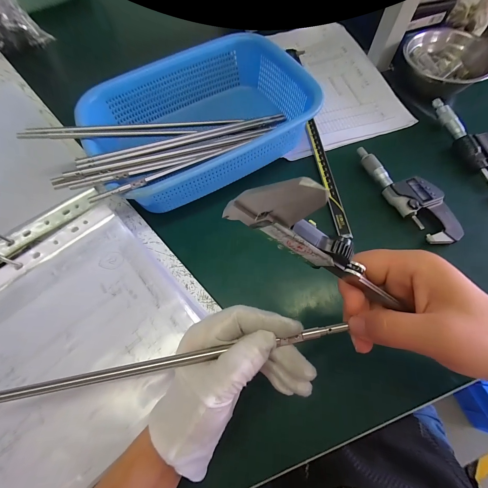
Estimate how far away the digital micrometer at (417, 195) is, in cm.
31.2
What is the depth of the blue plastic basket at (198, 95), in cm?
33.9
